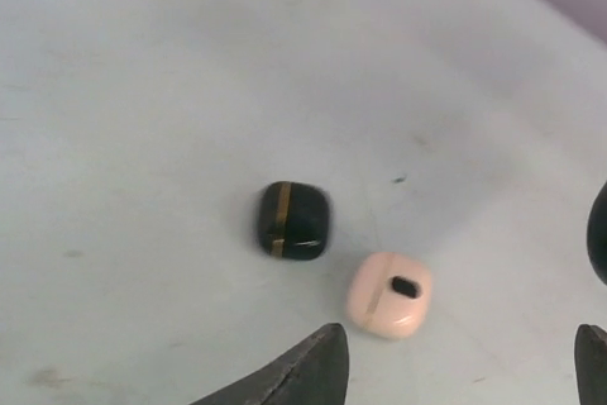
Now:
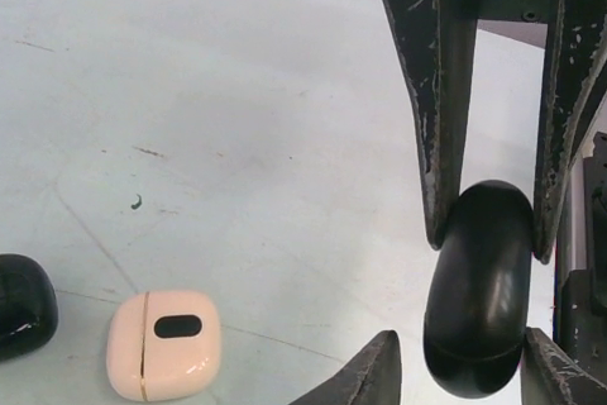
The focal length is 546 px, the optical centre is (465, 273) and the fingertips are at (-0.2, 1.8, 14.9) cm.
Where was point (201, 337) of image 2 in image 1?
[417, 302]
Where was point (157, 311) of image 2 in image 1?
[395, 270]
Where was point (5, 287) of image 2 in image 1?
[310, 209]
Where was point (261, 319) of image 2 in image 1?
[456, 306]
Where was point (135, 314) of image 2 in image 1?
[379, 265]
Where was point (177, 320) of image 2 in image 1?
[406, 282]
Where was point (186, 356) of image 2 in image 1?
[402, 310]
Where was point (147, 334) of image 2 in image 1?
[382, 283]
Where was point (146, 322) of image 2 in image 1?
[385, 274]
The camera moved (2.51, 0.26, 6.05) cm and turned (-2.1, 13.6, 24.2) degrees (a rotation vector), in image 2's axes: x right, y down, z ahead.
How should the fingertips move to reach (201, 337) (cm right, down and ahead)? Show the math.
Same point in image 1: (417, 302)
Lens distortion: small
Without the rotation = (417, 302) rotated by (2.1, -13.6, -24.2) degrees = (298, 329)
Shift in x = 298 - 201 = 97 px
Pixels from centre = 298 - 465 = -167 px
Depth = (focal length * move right - pixels from centre * move ahead) / shift = (546 * 2.51 - (-167) * 6.05) / 97 = (1370.46 - (-1010.35)) / 97 = 2380.81 / 97 = 24.5 cm
Right of the camera = (x - centre x) * depth / focal length = (201 - 465) * 24.5 / 546 = -11.8 cm
Down from the camera = (y - centre y) * depth / focal length = (337 - 273) * 24.5 / 546 = 2.9 cm
Offset = (right, down, depth) - fingertips = (-11.8, 2.9, 24.5) - (-0.2, 1.8, 14.9) = (-11.6, 1.1, 9.6) cm
Would the fingertips close on that exact spot? no
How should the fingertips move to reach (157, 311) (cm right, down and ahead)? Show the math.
Same point in image 1: (395, 270)
Lens distortion: small
Without the rotation = (395, 270) rotated by (2.1, -13.6, -24.2) degrees = (262, 309)
Shift in x = 262 - 157 = 105 px
Pixels from centre = 262 - 465 = -203 px
Depth = (focal length * move right - pixels from centre * move ahead) / shift = (546 * 2.51 - (-203) * 6.05) / 105 = (1370.46 - (-1228.15)) / 105 = 2598.61 / 105 = 24.7 cm
Right of the camera = (x - centre x) * depth / focal length = (157 - 465) * 24.7 / 546 = -13.9 cm
Down from the camera = (y - centre y) * depth / focal length = (311 - 273) * 24.7 / 546 = 1.7 cm
Offset = (right, down, depth) - fingertips = (-13.9, 1.7, 24.7) - (-0.2, 1.8, 14.9) = (-13.7, -0.1, 9.8) cm
Would the fingertips close on that exact spot? no
